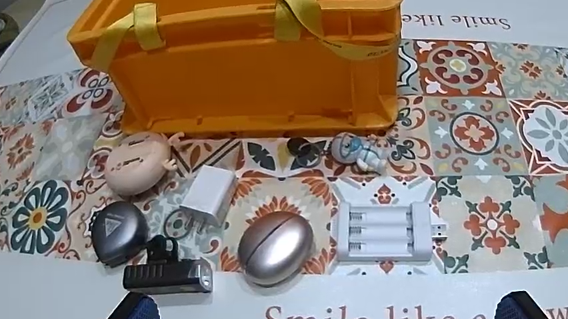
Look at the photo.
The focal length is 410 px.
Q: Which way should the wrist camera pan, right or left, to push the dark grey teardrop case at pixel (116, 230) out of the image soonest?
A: Right.
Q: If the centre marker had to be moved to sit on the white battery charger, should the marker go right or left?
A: Right.
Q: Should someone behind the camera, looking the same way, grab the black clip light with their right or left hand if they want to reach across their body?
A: Right.
